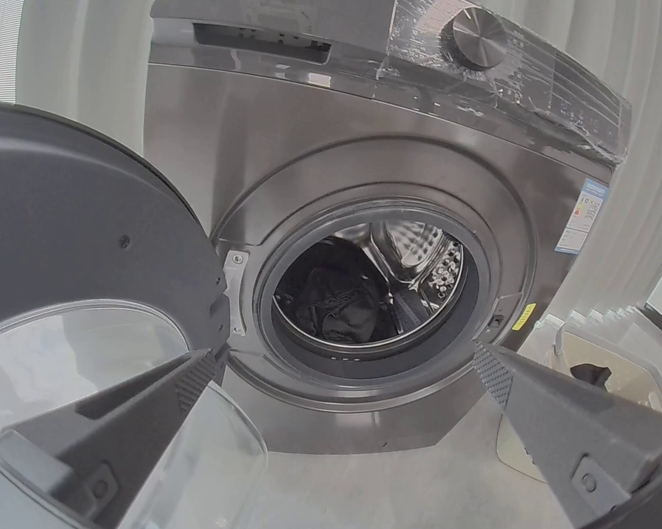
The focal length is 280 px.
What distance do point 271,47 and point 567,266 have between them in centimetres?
48.1

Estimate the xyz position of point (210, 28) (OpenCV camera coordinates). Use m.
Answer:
(-0.103, -0.189, 0.165)

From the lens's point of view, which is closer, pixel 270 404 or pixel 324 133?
pixel 324 133

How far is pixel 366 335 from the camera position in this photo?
55.6 centimetres

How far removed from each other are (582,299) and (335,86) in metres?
1.702

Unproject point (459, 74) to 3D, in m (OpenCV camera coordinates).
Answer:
(0.114, -0.163, 0.192)

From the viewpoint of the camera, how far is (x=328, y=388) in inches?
17.57

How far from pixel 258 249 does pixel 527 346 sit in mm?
1242

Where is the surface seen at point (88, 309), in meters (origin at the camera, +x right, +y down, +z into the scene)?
(-0.126, 0.029, 0.119)

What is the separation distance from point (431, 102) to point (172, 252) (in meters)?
0.245

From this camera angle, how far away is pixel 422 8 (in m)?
0.165

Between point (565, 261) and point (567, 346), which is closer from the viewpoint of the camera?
point (565, 261)

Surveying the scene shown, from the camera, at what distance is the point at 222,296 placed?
0.900ft

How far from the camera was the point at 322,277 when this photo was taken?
23.81 inches

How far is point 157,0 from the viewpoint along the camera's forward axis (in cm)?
14.2

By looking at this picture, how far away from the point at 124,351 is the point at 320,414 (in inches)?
16.25

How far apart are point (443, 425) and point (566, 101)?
0.649 m

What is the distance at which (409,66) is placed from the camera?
0.620 ft

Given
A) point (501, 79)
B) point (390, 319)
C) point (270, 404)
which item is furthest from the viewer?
point (390, 319)

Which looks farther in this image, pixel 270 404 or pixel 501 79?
pixel 270 404

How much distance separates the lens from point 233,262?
12.05 inches

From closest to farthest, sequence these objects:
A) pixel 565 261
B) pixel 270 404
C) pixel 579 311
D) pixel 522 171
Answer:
pixel 522 171, pixel 565 261, pixel 270 404, pixel 579 311

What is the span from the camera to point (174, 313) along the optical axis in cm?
20.0
